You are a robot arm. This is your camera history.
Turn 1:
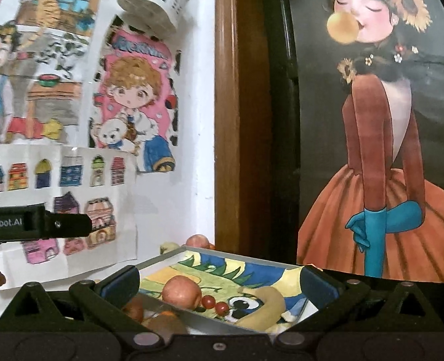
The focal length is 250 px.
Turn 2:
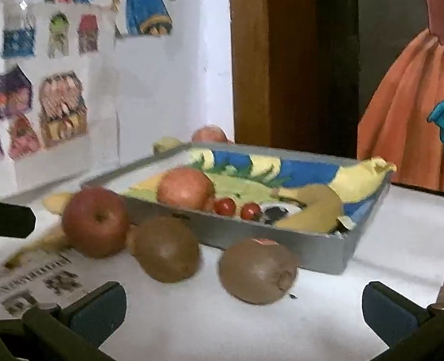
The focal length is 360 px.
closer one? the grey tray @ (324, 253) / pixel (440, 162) the grey tray @ (324, 253)
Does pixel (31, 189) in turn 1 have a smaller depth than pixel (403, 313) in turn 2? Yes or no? no
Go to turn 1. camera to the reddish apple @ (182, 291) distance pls approx. 35.4 cm
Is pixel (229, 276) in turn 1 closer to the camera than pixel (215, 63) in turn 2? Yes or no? yes
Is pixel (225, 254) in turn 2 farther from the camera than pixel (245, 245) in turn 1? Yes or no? no
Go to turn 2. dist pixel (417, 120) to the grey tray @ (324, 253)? approx. 55.0 cm
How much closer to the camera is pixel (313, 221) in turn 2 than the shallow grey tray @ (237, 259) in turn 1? 22.5 cm
